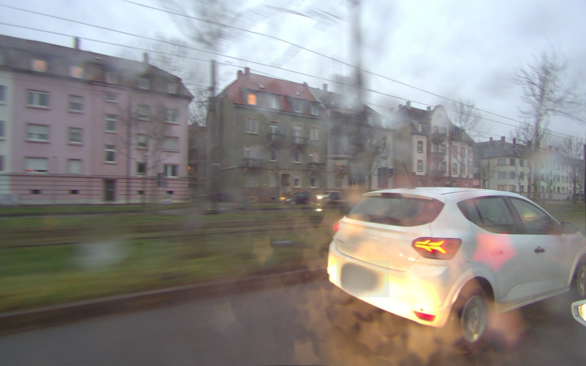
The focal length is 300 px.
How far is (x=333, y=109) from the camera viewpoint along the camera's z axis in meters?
6.42

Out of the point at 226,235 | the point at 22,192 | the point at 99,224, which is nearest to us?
the point at 226,235

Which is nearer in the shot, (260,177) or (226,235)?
(226,235)

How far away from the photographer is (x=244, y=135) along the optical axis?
39.4m

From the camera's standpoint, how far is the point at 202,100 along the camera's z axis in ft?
17.1

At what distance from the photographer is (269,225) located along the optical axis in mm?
10078

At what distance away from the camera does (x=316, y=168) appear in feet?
145

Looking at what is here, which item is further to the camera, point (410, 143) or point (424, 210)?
point (410, 143)

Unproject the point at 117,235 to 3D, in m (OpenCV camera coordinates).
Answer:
(-4.57, 1.24, 7.71)

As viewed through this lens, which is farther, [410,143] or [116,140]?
[410,143]

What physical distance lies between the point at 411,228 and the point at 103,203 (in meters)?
30.6

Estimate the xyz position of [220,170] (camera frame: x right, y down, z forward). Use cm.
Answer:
(-1085, -202, 4346)

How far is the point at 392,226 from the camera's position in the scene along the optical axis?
8.46ft

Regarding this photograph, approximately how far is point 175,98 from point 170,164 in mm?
38629

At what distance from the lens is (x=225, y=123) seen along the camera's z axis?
138 ft

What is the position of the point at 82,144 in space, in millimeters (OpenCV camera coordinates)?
(-21640, -3988, 30542)

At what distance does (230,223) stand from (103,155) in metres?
27.4

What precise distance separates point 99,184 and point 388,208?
35311mm

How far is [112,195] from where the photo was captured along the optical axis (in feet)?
105

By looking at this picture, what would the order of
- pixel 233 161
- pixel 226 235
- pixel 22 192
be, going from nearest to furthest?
pixel 226 235 → pixel 22 192 → pixel 233 161

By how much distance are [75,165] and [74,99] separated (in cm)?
637

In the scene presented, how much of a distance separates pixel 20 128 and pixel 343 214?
3681 centimetres

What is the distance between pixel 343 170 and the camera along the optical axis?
633 centimetres
